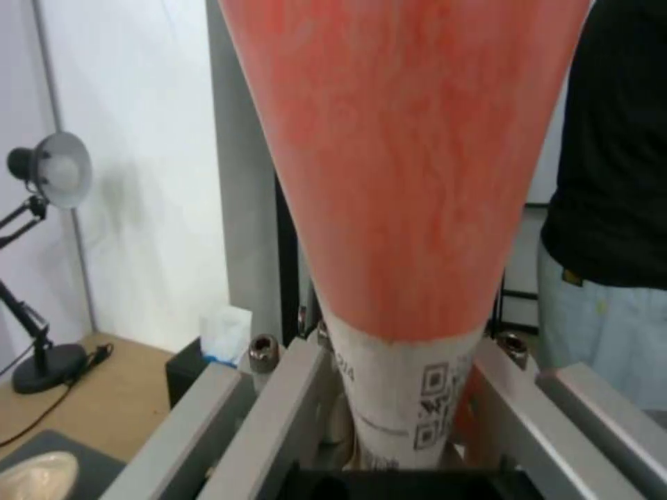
Camera-to-spot at (46, 255) range? Give it in centimetres. Return JSON. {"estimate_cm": 101.2}
How far into the scene is the spot at (217, 332), counting from the camera? Give it in centimetres. Return JSON. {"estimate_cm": 72.4}
How far from the camera would you say the spot at (554, 319) is? Give it in centimetres. Return JSON. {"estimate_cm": 93.5}
Looking at this photo, what's the depth of the spot at (51, 83)? Give it in centimetres. Return JSON. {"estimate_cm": 90.4}
Which is closest to the camera between the spot at (86, 460) and the spot at (628, 369)? Return JSON. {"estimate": "spot at (86, 460)"}
For the log: distance between the spot at (149, 243) and the spot at (554, 319)? Give it in centimetres. Return JSON. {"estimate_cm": 111.0}
